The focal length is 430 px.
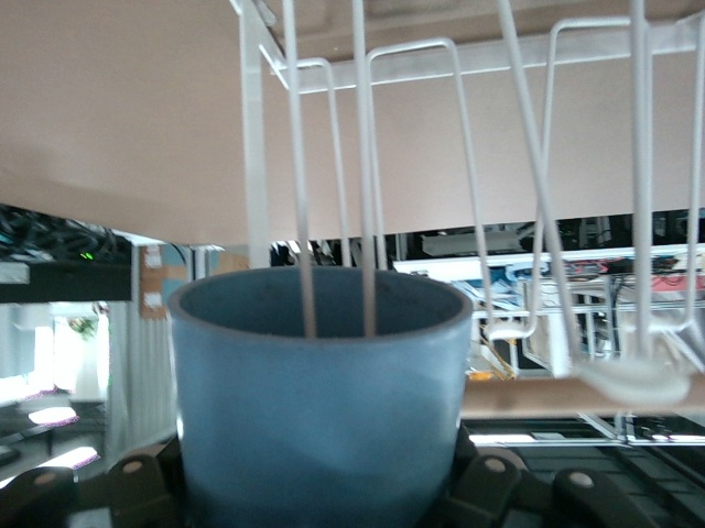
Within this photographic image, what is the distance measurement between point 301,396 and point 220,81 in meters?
0.230

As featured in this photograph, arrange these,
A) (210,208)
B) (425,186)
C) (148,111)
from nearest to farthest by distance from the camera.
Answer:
(148,111)
(425,186)
(210,208)

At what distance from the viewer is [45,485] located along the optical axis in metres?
0.098

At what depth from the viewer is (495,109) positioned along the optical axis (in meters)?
0.310

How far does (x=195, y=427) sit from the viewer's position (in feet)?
0.318

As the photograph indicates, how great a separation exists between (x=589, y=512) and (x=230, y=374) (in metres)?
0.082

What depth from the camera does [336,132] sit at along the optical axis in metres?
0.326

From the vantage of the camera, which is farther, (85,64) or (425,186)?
(425,186)

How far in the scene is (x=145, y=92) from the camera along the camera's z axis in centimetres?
26.2

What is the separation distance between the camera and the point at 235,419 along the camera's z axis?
87mm

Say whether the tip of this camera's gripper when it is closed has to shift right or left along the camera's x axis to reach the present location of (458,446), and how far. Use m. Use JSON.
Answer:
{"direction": "right", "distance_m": 0.040}

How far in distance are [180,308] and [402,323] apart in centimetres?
7.1

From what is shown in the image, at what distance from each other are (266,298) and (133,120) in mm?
231

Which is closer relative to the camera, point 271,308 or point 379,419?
point 379,419

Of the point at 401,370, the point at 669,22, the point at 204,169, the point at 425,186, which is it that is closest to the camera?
the point at 401,370

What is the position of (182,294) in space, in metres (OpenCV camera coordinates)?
(-0.044, 0.007, 0.108)

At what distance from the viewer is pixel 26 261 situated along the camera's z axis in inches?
24.71

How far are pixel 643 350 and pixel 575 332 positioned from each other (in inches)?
1.64

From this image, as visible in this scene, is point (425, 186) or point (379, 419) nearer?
point (379, 419)

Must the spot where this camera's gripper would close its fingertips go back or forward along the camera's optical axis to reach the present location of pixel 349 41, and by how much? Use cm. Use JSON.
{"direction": "forward", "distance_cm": 5.4}

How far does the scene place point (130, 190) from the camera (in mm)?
464

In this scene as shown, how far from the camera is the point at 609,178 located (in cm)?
51.6

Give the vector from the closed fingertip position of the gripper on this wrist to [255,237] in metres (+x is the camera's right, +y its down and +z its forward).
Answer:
(-0.031, -0.075, 0.013)

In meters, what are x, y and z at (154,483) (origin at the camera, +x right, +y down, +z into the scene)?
(-0.047, 0.051, 0.099)

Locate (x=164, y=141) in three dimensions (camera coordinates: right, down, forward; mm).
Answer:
(-152, -101, 337)

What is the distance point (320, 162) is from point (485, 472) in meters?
0.342

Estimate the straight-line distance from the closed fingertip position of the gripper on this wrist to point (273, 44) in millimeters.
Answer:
186
